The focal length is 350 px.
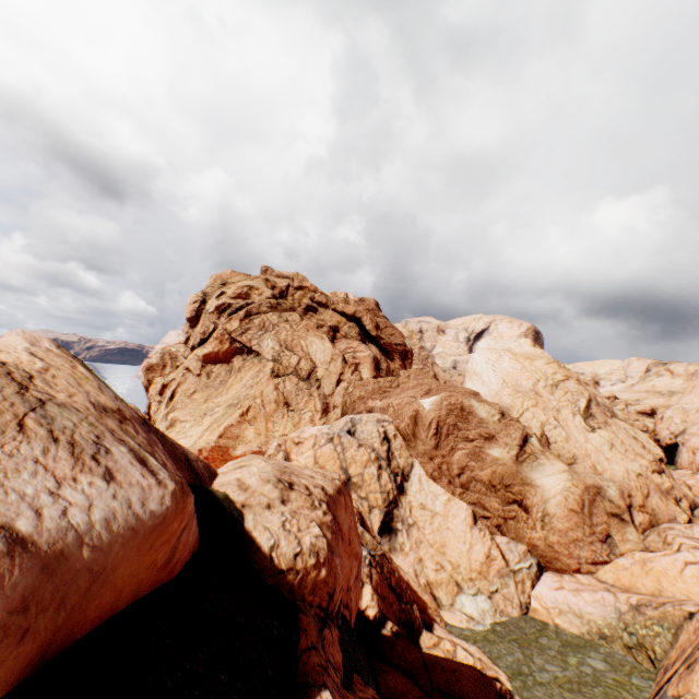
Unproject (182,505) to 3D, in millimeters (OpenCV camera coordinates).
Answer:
(-2031, 1898, 4262)

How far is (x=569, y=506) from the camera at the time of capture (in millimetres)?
24844

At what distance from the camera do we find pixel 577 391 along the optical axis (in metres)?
33.1

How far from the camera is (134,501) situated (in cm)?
377

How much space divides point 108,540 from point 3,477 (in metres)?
1.05

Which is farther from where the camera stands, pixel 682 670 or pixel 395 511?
pixel 395 511

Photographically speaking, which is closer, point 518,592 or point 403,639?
point 403,639

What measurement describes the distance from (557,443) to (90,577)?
1394 inches

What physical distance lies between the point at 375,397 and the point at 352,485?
10387 millimetres

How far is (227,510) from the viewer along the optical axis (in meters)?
6.60

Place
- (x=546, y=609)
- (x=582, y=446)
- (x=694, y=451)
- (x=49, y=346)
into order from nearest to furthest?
(x=49, y=346), (x=546, y=609), (x=582, y=446), (x=694, y=451)

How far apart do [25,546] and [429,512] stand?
27.3 meters

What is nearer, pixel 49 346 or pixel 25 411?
pixel 25 411

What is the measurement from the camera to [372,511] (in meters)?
25.6

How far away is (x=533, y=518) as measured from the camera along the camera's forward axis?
25.2 meters

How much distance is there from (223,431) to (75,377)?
1144 inches

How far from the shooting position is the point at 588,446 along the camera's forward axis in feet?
99.1

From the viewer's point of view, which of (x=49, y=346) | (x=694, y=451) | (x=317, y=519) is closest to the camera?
(x=49, y=346)

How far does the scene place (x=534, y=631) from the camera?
20234 millimetres

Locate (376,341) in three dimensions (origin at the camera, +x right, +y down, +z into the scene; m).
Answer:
(3.76, -1.15, 49.09)

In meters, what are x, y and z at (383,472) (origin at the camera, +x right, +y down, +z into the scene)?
(2.69, 9.61, 27.33)

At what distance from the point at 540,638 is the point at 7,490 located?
26200 mm

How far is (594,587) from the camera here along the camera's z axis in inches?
885
